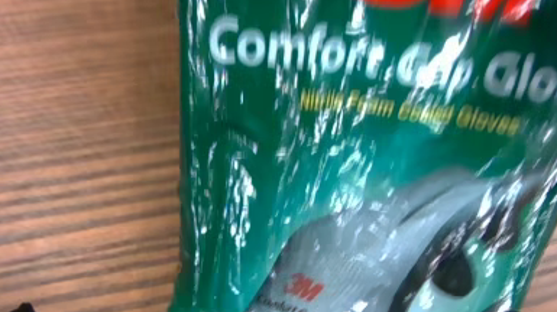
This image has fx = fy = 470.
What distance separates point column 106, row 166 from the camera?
Maybe 5.3 inches.
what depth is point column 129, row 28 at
Roughly 4.7 inches.
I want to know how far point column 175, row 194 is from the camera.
About 5.6 inches.
